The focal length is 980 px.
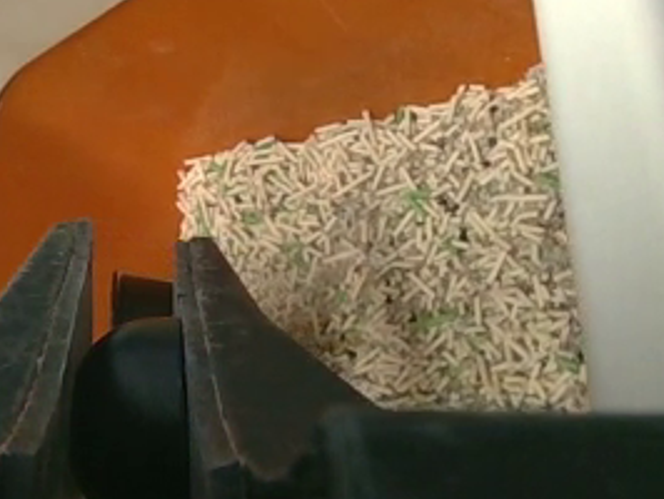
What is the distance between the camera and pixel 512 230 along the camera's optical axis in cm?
26.9

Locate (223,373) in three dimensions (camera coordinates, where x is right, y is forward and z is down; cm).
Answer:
(-1.0, 9.1, 1.1)

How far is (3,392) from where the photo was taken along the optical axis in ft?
0.272

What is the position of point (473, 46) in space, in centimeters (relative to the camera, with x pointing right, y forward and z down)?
(3.6, 26.0, -5.3)

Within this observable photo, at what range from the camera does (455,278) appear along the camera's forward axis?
0.280 metres

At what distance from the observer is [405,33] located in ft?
0.829

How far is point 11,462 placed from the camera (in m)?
0.064

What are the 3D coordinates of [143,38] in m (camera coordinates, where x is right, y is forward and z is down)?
(-0.051, 0.258, -0.057)

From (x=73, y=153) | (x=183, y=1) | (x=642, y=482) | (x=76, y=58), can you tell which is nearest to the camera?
(x=642, y=482)

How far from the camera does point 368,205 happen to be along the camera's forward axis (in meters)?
0.302

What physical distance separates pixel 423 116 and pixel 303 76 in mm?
39

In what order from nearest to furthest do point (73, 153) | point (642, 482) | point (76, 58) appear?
1. point (642, 482)
2. point (76, 58)
3. point (73, 153)

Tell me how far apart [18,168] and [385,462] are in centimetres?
27.1

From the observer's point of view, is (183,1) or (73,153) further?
(73,153)

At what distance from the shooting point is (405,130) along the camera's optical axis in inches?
11.67

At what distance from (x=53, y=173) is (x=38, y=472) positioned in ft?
0.771

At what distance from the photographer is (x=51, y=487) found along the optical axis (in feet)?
0.274

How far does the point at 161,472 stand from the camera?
108mm

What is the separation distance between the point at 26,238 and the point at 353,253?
0.099 m

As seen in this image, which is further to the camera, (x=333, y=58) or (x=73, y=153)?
(x=73, y=153)

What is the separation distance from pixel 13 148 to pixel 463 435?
0.269m
